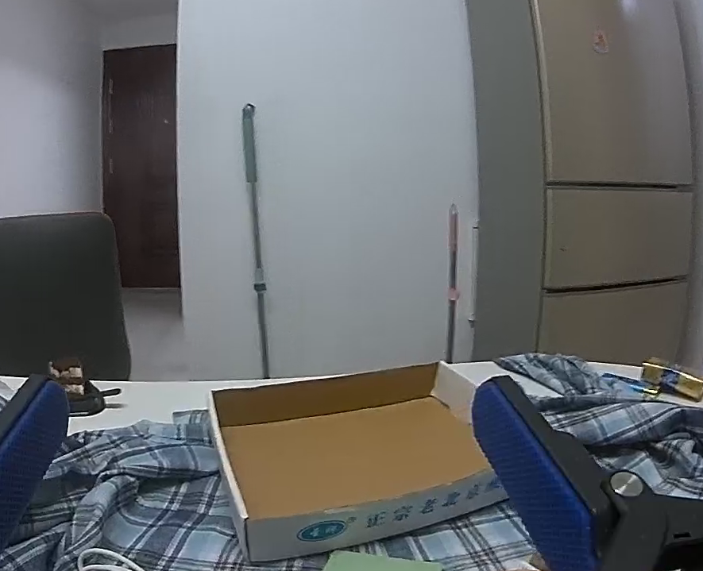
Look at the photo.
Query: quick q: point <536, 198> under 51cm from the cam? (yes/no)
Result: No
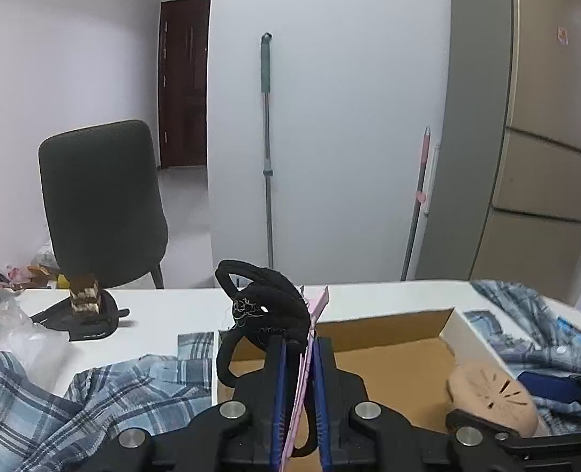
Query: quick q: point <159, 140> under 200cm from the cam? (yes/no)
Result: No
